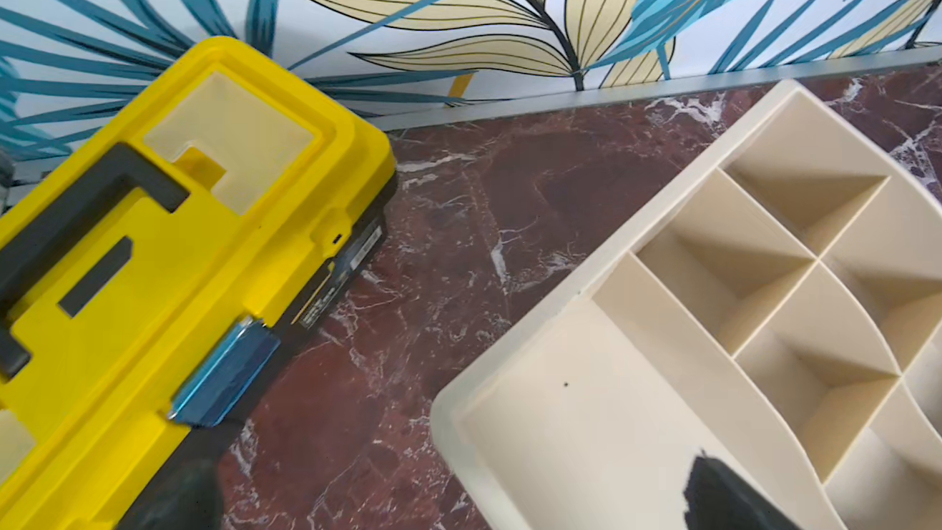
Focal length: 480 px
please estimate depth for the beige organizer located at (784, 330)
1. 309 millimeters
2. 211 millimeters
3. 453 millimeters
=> 2. 211 millimeters
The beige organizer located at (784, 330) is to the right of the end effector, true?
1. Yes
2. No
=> 1. Yes
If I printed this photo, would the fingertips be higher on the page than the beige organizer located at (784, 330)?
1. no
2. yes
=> 1. no
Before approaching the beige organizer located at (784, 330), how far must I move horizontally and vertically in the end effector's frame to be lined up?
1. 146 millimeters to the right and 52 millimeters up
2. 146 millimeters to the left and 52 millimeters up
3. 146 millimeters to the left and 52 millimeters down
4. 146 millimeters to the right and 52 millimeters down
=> 4. 146 millimeters to the right and 52 millimeters down
